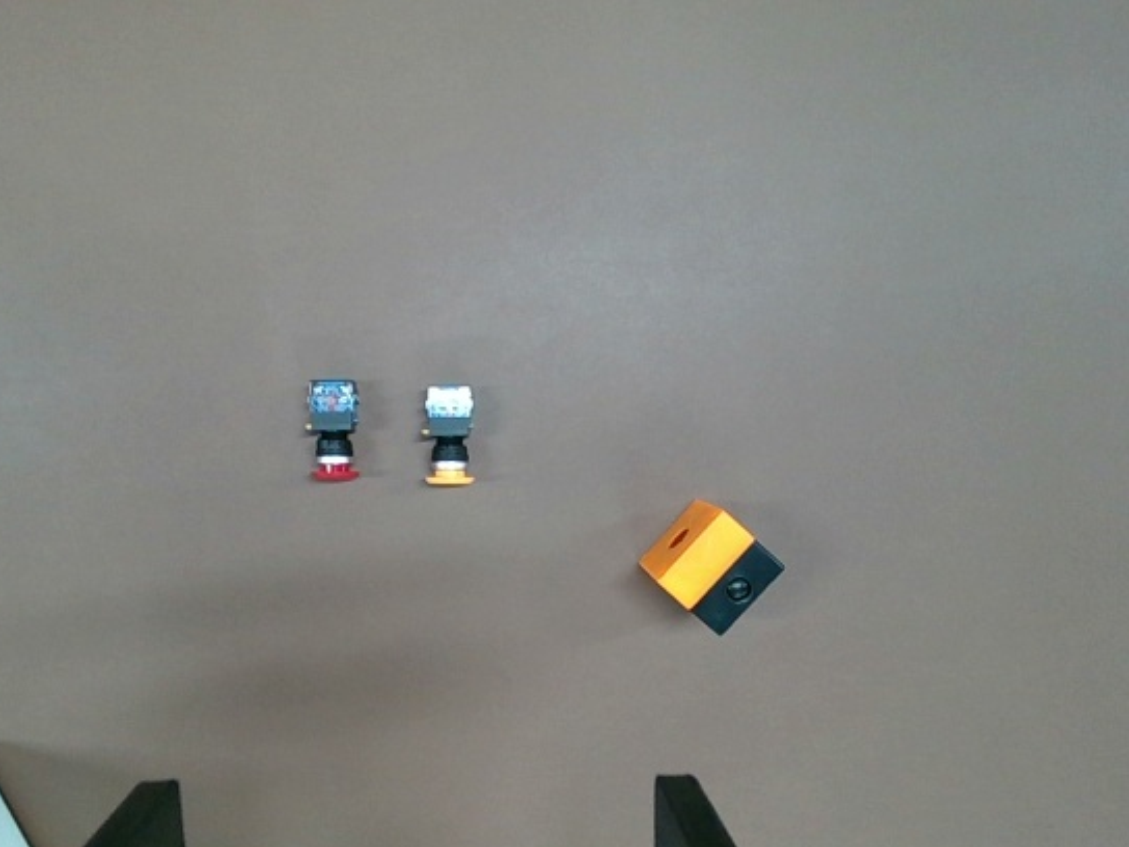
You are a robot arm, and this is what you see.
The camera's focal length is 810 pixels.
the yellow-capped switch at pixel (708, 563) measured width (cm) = 8.2
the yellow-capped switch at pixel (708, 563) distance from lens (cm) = 58.9
